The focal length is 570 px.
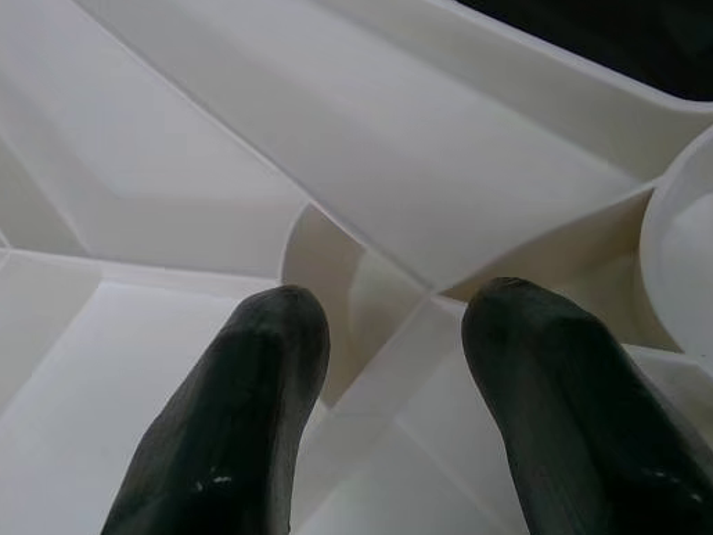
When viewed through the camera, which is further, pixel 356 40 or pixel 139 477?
pixel 356 40

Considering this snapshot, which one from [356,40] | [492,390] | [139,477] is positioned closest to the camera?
[139,477]

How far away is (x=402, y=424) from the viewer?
12.3cm

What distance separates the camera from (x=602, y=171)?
119 mm

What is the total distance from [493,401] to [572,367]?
0.024m

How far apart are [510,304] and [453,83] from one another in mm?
76

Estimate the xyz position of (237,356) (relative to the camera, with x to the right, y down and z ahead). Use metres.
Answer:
(-0.014, 0.011, 0.069)

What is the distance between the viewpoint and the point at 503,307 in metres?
0.088

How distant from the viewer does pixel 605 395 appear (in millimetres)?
62

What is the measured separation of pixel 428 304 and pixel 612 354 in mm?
51

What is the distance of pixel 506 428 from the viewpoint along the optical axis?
0.287 feet

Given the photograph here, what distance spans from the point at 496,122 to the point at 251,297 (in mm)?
73

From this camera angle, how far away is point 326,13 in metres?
0.167

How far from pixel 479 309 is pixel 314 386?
0.030 metres

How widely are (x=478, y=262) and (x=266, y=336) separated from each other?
5.9cm

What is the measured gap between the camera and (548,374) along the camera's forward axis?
0.225 ft

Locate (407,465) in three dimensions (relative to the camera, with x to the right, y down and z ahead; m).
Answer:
(0.011, 0.042, 0.121)

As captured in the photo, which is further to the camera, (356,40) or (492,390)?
(356,40)

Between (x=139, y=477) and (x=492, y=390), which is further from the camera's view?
(x=492, y=390)

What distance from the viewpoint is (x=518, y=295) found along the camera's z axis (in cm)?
8.8

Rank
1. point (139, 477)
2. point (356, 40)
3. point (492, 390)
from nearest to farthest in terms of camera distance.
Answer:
1. point (139, 477)
2. point (492, 390)
3. point (356, 40)

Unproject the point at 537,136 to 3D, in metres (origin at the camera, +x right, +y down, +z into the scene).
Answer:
(0.041, -0.029, 0.128)

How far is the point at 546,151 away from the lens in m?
0.126
